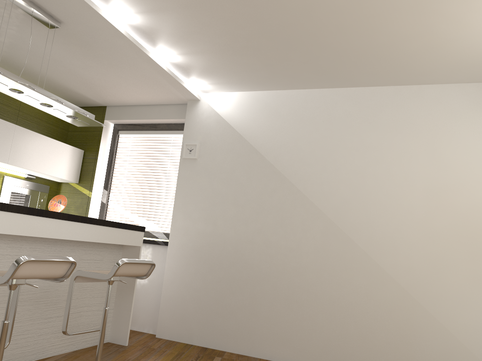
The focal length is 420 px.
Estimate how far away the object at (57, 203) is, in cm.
373.9
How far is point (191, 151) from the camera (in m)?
4.724
